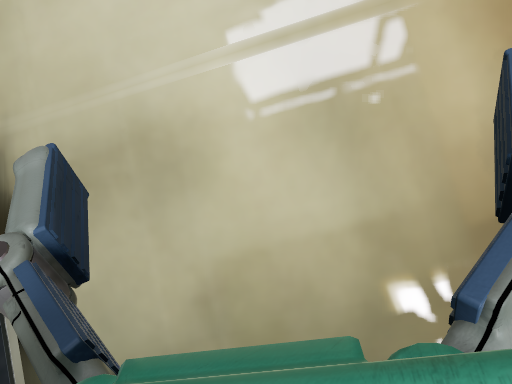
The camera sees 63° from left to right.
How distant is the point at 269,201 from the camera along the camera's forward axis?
2.984 feet

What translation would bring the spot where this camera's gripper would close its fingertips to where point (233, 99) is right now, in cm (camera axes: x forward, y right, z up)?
(81.9, -5.4, 19.0)

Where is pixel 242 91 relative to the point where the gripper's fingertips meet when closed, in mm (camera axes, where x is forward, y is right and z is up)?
(817, -34, 208)

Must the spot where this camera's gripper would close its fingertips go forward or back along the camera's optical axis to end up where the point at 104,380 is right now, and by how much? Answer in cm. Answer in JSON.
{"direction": "back", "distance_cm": 6.1}

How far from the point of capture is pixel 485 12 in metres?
0.864

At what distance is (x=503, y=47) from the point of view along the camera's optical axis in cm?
85.2

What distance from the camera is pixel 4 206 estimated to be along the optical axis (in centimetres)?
102.6

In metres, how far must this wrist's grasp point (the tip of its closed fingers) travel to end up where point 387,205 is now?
0.787

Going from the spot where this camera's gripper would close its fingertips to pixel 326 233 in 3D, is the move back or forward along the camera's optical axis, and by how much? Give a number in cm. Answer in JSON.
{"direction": "forward", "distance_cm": 75.6}

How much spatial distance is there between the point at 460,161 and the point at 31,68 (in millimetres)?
1023

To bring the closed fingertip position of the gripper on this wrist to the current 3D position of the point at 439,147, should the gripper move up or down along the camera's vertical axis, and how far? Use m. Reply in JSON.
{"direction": "up", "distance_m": 0.073}

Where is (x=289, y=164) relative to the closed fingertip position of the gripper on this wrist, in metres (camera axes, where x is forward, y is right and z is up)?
(0.783, 0.069, 0.041)

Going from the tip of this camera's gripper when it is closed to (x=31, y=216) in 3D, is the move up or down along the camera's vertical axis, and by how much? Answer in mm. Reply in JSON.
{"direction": "down", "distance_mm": 24}

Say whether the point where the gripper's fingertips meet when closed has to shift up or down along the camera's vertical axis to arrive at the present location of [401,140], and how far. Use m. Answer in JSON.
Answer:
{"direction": "up", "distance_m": 0.089}

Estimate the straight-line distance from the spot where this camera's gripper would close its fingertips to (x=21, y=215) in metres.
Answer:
0.069

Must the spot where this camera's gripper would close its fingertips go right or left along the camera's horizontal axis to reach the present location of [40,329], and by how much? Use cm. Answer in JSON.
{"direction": "left", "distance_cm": 4.2}

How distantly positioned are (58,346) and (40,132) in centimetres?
108.7

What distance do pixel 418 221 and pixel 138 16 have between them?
793 millimetres

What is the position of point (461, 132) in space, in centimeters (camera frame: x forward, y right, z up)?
(85.2, 41.7, 12.1)

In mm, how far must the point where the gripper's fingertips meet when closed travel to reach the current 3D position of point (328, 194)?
778
